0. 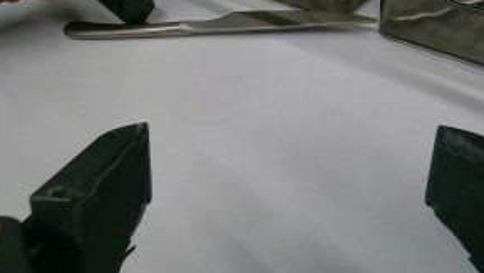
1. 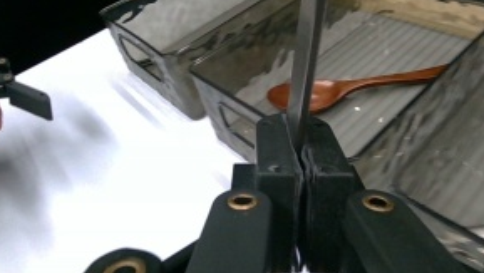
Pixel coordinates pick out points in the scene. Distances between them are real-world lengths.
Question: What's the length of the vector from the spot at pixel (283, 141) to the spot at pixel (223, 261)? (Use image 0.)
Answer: 0.061 m

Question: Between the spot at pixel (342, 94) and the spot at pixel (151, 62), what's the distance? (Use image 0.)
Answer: 0.126 m

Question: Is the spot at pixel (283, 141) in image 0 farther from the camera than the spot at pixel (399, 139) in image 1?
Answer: No

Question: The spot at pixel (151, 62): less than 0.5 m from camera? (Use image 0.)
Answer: Yes

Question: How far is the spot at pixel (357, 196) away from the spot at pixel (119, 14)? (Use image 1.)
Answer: 0.392 m

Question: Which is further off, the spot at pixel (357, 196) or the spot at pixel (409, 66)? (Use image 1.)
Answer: The spot at pixel (409, 66)

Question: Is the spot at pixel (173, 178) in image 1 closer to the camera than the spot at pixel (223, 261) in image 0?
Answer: No

